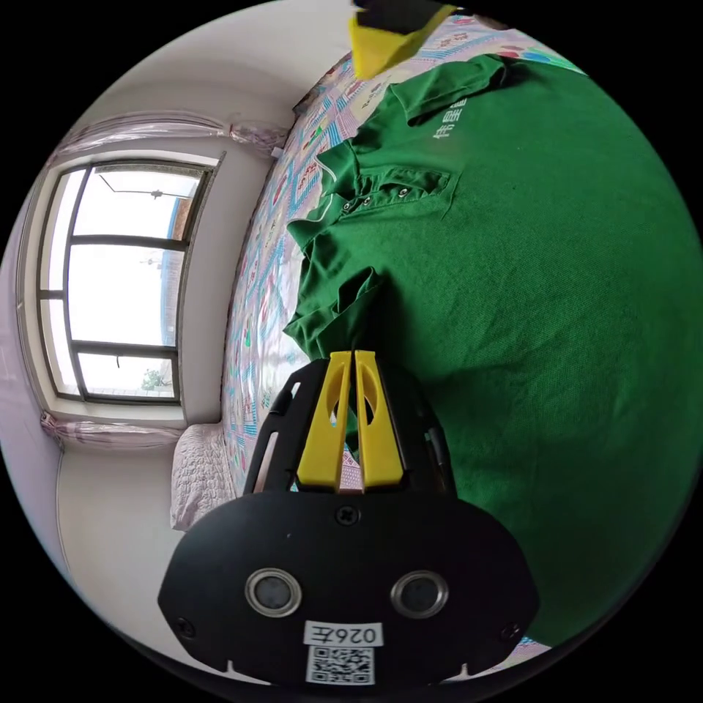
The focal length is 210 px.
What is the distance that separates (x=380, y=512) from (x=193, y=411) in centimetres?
223.1

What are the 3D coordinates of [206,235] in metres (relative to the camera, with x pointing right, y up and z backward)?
(-1.081, 0.900, -1.117)

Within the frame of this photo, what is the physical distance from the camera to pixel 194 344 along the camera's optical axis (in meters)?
1.389

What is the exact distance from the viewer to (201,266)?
3.927ft

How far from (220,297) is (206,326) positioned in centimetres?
26.2

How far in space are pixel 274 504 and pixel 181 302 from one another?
1.793 meters

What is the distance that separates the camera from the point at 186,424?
5.210ft

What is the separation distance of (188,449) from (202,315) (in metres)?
1.177

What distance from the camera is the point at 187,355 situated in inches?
54.40

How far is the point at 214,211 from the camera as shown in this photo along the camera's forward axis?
1072 millimetres

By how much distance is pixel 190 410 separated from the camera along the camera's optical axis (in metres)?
1.563

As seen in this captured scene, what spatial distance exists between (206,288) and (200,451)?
137.7 centimetres

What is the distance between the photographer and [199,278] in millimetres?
1224

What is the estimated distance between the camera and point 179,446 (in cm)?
137.2

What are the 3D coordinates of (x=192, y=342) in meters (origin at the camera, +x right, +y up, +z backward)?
(-1.313, 0.134, -1.373)

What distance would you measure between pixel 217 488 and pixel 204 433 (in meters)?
0.567

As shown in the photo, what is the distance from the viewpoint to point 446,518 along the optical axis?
4.5 cm

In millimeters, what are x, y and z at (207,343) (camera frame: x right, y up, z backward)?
(-1211, 124, -1458)
